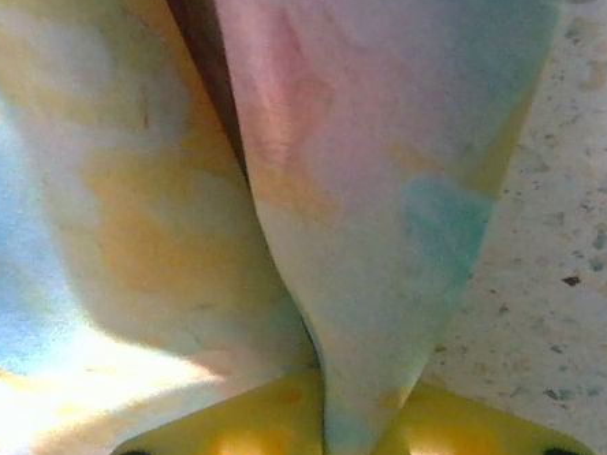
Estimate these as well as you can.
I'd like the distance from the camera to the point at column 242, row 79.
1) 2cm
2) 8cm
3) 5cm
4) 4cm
2) 8cm

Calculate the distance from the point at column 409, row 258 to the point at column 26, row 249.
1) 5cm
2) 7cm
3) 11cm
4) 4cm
2) 7cm

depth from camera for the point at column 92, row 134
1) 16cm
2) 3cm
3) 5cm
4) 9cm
4) 9cm

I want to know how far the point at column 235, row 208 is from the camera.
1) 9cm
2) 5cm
1) 9cm

